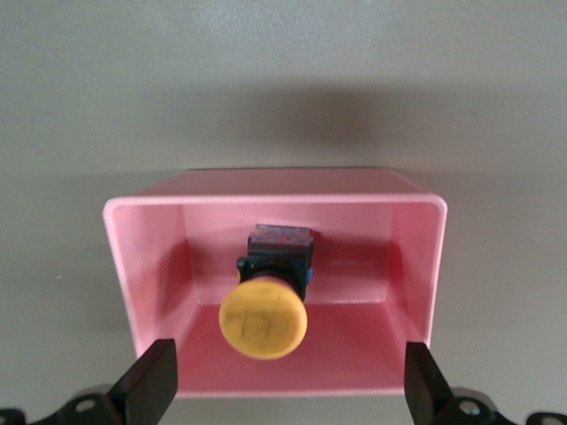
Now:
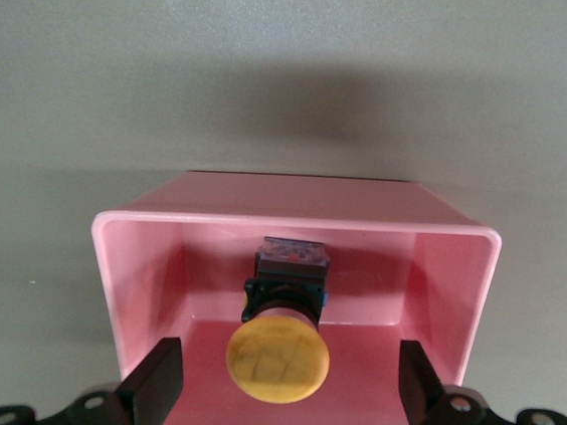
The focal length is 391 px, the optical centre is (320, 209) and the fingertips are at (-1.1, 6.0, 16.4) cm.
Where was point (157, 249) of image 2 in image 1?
[162, 236]
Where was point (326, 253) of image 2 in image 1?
[310, 235]
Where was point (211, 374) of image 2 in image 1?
[215, 346]
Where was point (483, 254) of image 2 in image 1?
[433, 220]
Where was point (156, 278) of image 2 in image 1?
[162, 262]
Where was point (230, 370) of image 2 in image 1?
[223, 331]
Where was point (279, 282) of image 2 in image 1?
[267, 259]
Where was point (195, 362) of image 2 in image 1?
[200, 338]
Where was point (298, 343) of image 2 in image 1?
[277, 302]
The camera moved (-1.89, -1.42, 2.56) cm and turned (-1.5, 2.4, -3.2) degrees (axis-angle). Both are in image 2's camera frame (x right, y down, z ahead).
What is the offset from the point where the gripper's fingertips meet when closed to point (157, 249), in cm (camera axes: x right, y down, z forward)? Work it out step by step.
Same point in image 1: (162, 236)
Lens distortion: small
Without the rotation = (162, 236) rotated by (1.5, -2.4, 3.2) degrees = (142, 217)
Disparity in y = 217 − 249 = -32 px
Pixels from centre = 217 − 209 = 8 px
Depth = (focal length × move down − pixels from centre × move ahead) / disparity = (391 × (-1.42) − 8 × 2.56) / (-32) = (-555.22 − 20.48) / (-32) = -575.7 / (-32) = 18.0 cm
Right of the camera = (x − centre x) × depth / focal length = (157 − 320) × 18.0 / 391 = -7.5 cm
Down from the camera = (y − centre y) × depth / focal length = (249 − 209) × 18.0 / 391 = 1.8 cm
Offset = (right, down, depth) − fingertips = (-7.5, 1.8, 18.0) − (-1.1, 6.0, 16.4) = (-6.4, -4.2, 1.6) cm
Between the fingers? no
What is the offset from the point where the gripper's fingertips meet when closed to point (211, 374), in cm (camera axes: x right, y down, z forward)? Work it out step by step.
Same point in image 1: (215, 346)
Lens distortion: small
Without the rotation = (215, 346) rotated by (1.5, -2.4, 3.2) degrees = (191, 330)
Disparity in y = 330 − 374 = -44 px
Pixels from centre = 330 − 209 = 121 px
Depth = (focal length × move down − pixels from centre × move ahead) / disparity = (391 × (-1.42) − 121 × 2.56) / (-44) = (-555.22 − 309.76) / (-44) = -864.98 / (-44) = 19.7 cm
Right of the camera = (x − centre x) × depth / focal length = (211 − 320) × 19.7 / 391 = -5.5 cm
Down from the camera = (y − centre y) × depth / focal length = (374 − 209) × 19.7 / 391 = 8.3 cm
Offset = (right, down, depth) − fingertips = (-5.5, 8.3, 19.7) − (-1.1, 6.0, 16.4) = (-4.4, 2.3, 3.3) cm
Between the fingers? no
